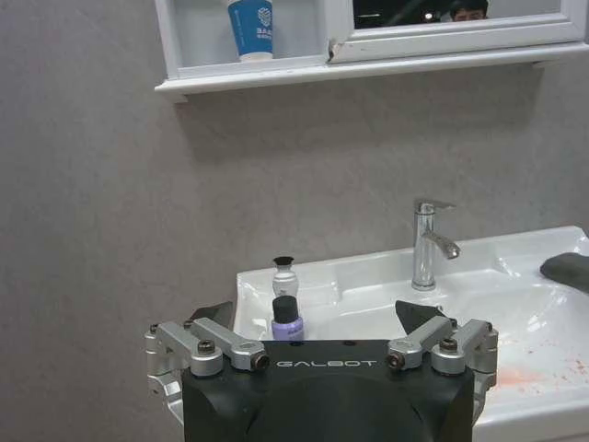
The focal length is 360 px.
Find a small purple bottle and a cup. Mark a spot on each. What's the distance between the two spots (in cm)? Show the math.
Small purple bottle: pixel (287, 324), depth ≈ 49.1 cm
Cup: pixel (250, 16), depth ≈ 61.2 cm
Difference across the image ≈ 49.5 cm
Depth difference = 61.2 - 49.1 = 12.1 cm
Straight-line distance = sqrt(difference across the image^2 + depth difference^2) = sqrt(49.5^2 + 12.1^2) = 51.0 cm
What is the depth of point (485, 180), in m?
0.823
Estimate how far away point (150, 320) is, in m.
0.805
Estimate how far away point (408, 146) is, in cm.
78.7
